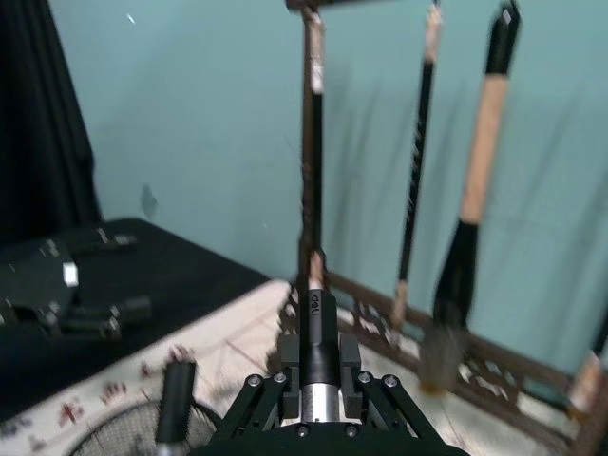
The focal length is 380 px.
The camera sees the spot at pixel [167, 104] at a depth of 617 millimetres.
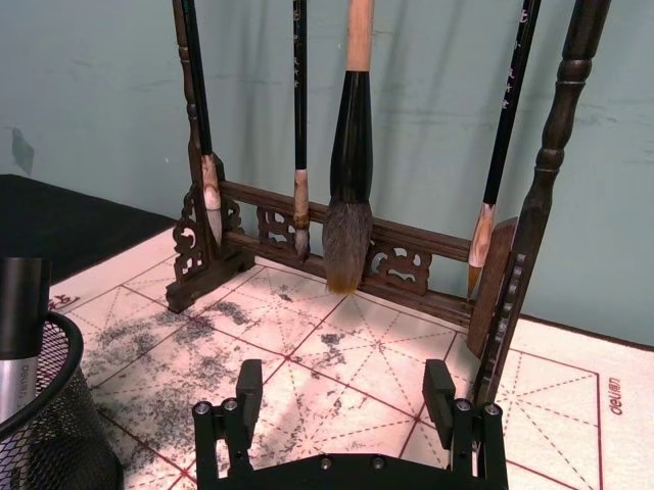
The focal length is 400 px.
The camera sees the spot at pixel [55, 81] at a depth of 549 millimetres.
